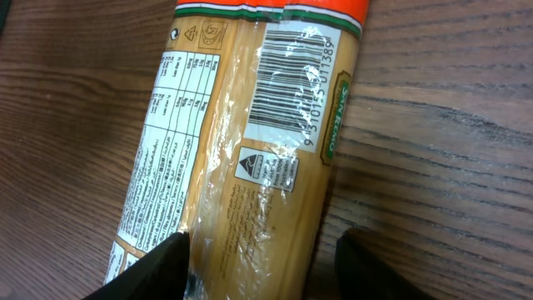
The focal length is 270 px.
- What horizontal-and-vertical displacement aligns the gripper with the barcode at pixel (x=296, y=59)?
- Translate 0.4 inches right and 2.4 inches up.
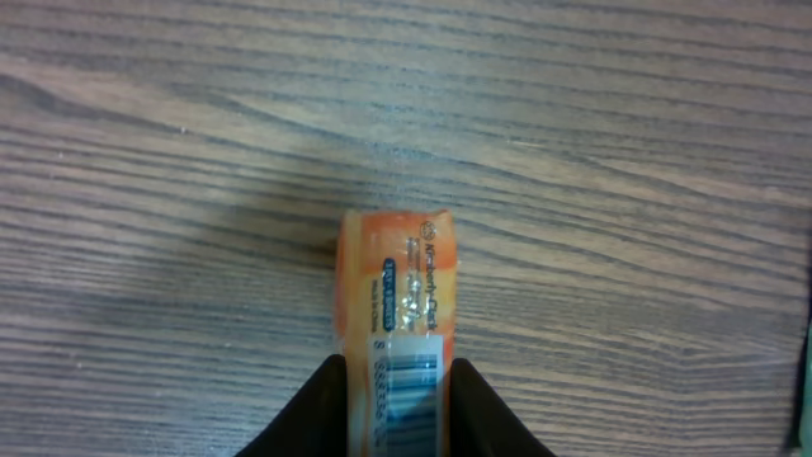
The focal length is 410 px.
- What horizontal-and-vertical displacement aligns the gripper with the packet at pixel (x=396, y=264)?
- Translate 0.0 inches left and 1.2 inches up.
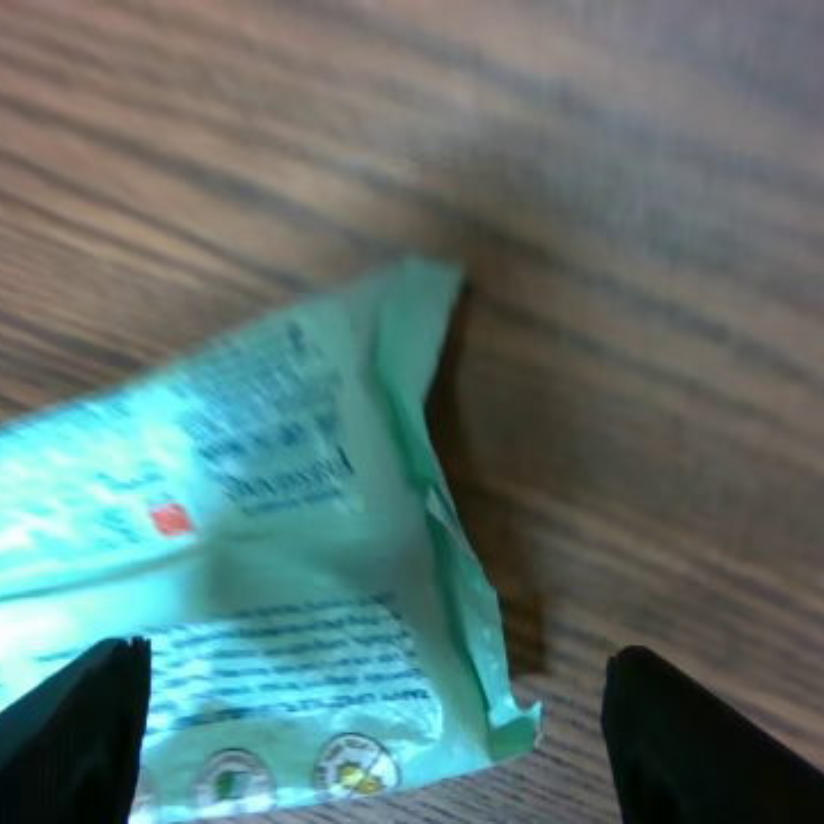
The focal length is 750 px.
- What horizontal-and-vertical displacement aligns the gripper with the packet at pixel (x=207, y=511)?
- Translate 1.0 inches left and 0.4 inches up.
